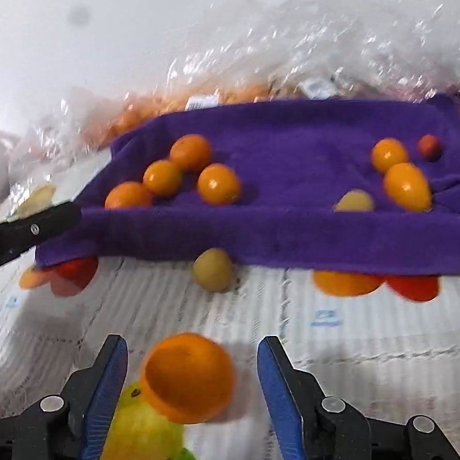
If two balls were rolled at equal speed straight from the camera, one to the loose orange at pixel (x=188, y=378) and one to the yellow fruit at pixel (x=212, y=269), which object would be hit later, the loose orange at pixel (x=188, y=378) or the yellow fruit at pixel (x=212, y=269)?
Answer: the yellow fruit
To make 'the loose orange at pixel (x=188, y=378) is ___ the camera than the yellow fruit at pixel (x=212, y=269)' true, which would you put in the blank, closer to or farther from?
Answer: closer to
